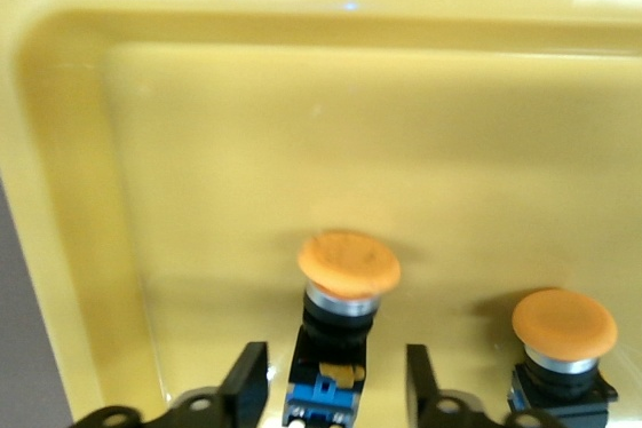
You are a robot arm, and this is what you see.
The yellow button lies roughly 3.5cm from the fingertips.
